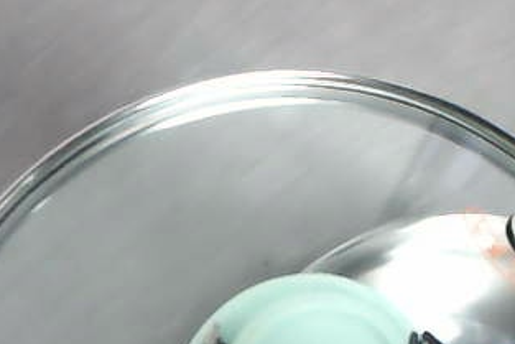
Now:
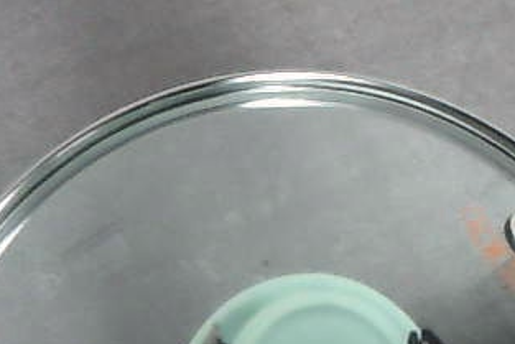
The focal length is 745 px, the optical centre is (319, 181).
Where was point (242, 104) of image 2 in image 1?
moved
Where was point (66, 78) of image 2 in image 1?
out of view
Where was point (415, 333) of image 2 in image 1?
on the gripper
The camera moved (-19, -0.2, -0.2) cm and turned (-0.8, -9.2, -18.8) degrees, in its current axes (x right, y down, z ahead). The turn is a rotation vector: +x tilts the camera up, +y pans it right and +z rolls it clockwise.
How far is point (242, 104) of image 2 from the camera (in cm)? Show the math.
Match in image 1: it moved, so can't triangulate
Estimated depth ≈ 17.1 cm
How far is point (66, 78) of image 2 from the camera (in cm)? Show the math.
Match in image 1: out of view, so can't triangulate
Estimated depth ≈ 43.1 cm
